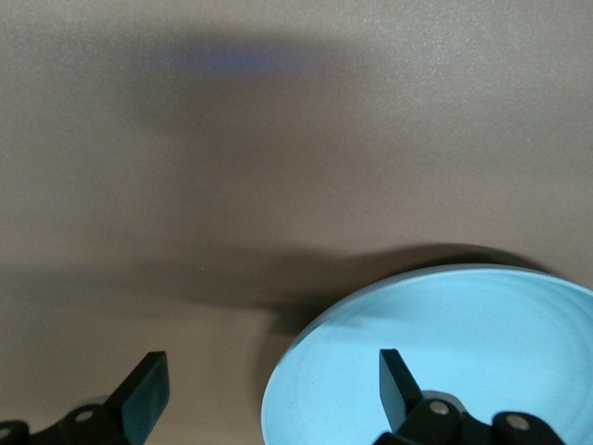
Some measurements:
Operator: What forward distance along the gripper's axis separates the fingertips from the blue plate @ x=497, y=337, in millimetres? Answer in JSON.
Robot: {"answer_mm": 19}
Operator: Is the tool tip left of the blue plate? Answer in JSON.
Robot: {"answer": true}
